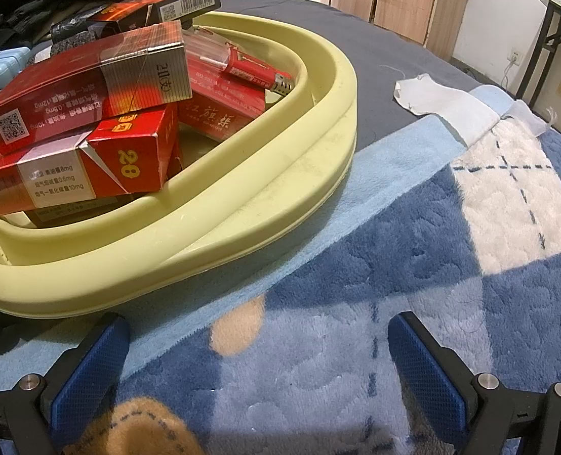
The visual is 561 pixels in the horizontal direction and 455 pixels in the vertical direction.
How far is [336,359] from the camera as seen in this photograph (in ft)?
0.33

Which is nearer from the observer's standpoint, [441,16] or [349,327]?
[349,327]

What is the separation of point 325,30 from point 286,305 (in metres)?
0.28

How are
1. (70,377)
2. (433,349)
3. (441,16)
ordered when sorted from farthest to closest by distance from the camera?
1. (441,16)
2. (433,349)
3. (70,377)

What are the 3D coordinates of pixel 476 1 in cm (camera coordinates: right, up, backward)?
(118.7, 129.7, -123.5)

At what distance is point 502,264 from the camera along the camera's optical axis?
0.12m

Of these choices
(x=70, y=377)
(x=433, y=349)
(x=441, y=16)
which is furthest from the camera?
(x=441, y=16)

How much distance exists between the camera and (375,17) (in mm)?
1495

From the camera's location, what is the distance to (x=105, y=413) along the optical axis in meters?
0.08

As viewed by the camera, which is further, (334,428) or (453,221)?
(453,221)

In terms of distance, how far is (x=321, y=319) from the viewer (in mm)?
108

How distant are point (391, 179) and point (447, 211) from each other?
1.26 inches

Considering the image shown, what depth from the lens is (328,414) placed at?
0.09m

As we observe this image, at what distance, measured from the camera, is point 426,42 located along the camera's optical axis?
133.4cm

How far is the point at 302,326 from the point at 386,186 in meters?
0.08

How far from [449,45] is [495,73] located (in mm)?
321

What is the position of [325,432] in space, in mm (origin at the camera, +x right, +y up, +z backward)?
(15, -65, -86)

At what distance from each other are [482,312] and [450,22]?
6.298 feet

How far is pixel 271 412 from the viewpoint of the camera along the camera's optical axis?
86mm

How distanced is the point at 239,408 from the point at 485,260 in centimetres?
12.0

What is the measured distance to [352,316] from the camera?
0.11 metres

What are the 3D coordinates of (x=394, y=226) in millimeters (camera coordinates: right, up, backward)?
(50, 0, -133)

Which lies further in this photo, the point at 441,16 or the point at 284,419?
the point at 441,16
